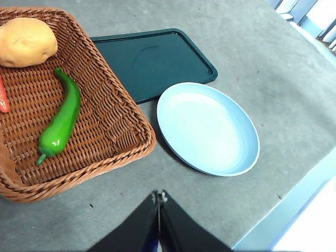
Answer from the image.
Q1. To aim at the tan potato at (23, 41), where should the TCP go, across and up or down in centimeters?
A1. 18.4 cm left; 7.2 cm up

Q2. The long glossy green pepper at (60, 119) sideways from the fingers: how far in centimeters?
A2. 12.6 cm left

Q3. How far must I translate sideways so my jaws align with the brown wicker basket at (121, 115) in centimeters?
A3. 5.5 cm left

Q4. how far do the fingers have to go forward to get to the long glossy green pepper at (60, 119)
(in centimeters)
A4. about 22.4 cm

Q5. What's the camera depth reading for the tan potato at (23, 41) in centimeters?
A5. about 36.9 cm

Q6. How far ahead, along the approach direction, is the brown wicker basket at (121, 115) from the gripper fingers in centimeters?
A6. about 26.3 cm

